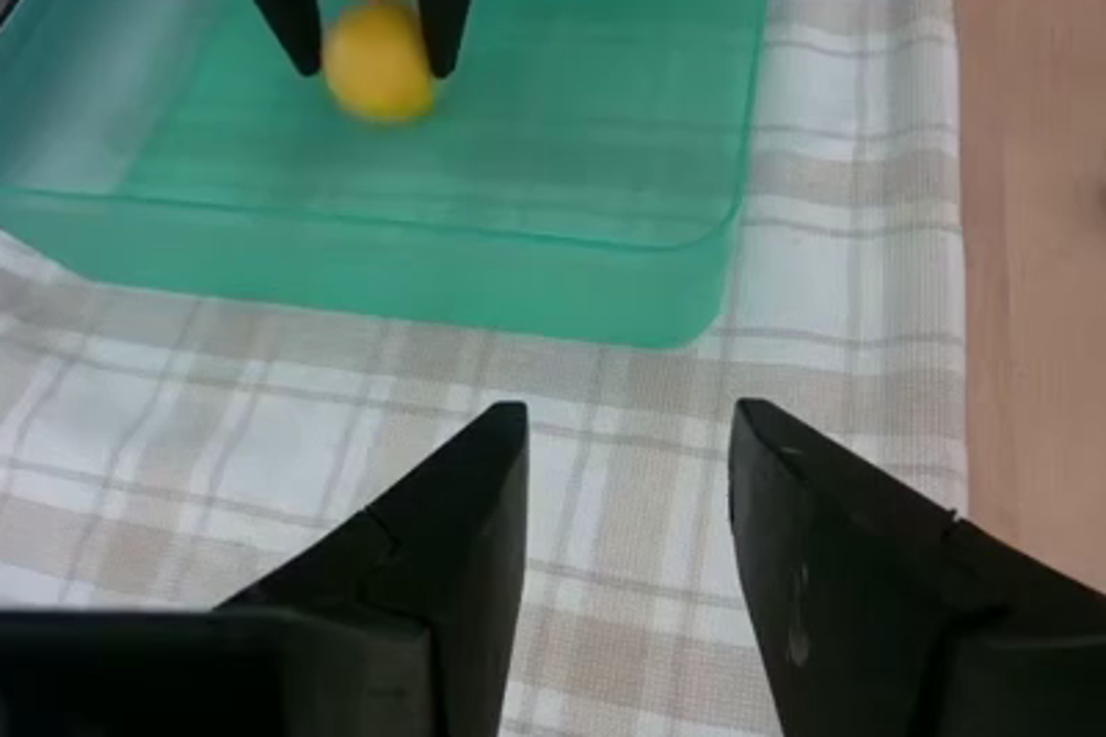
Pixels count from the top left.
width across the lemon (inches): 1.4
